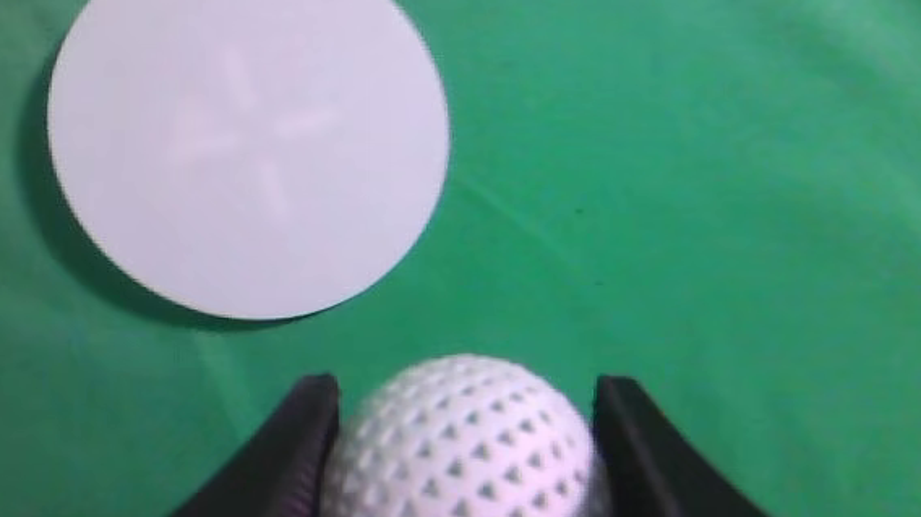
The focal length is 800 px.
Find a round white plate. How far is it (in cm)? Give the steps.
Location: (248, 123)
Edge pixels: (47, 127), (448, 127)
Span in the image = 448 - 47 = 401 px
Physical span ≈ 12.0 cm
Depth = focal length · physical span / span in the image = 800 · 12.0 / 401 = 23.9 cm
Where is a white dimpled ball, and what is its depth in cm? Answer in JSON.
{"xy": [466, 499], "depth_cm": 9.5}
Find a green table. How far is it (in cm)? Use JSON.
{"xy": [717, 162], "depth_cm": 24.9}
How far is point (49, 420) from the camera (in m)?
0.27
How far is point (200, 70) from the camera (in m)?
0.24
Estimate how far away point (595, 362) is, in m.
0.26
